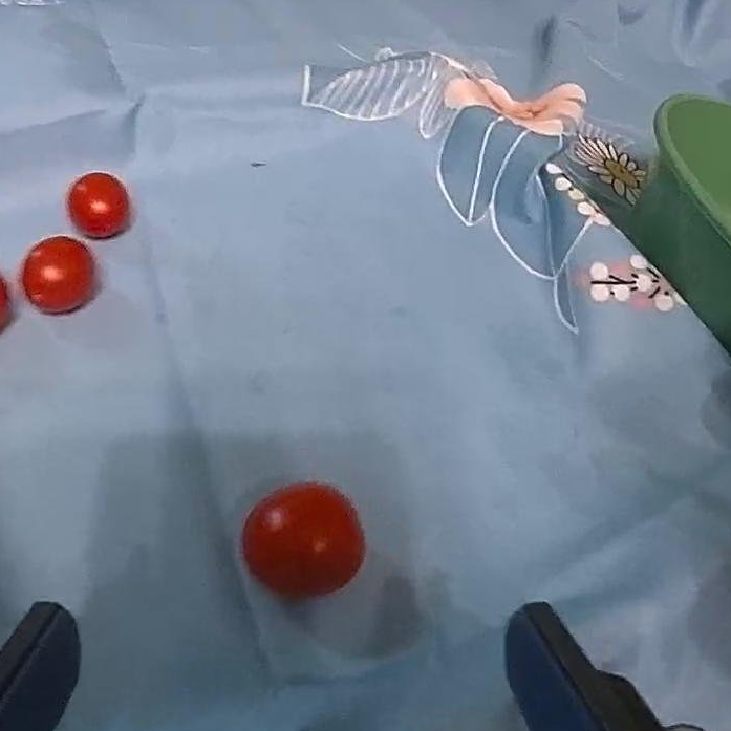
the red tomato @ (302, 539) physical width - 3.1 cm
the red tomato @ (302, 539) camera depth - 15.9 cm
